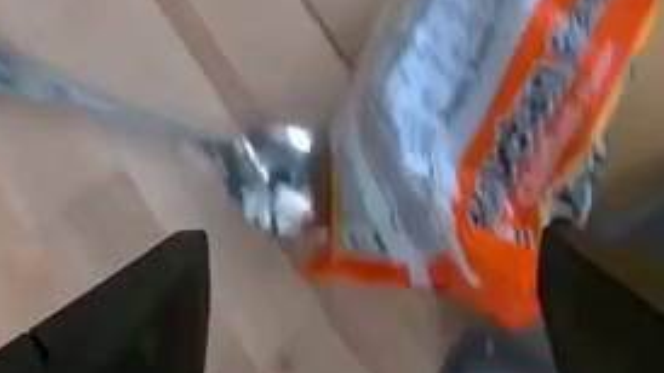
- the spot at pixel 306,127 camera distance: 28.3cm
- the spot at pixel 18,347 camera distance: 7.3cm
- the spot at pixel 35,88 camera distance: 28.4cm
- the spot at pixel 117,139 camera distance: 28.6cm
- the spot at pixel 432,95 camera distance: 20.3cm
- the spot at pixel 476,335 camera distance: 28.5cm
